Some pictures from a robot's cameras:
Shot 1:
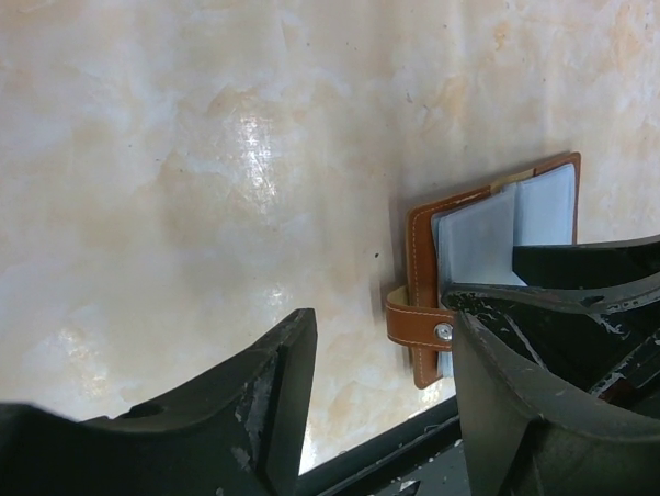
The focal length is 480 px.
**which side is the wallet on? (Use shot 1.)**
Right

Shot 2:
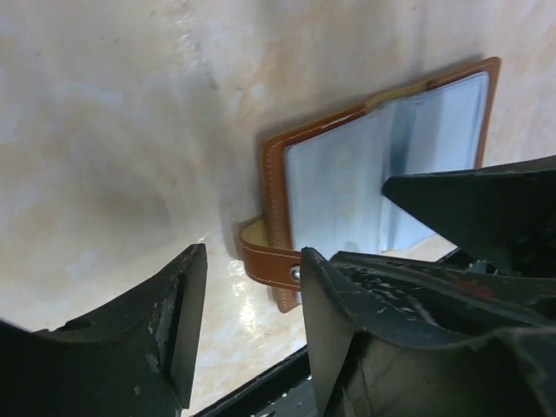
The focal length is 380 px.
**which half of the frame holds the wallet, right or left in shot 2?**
Right

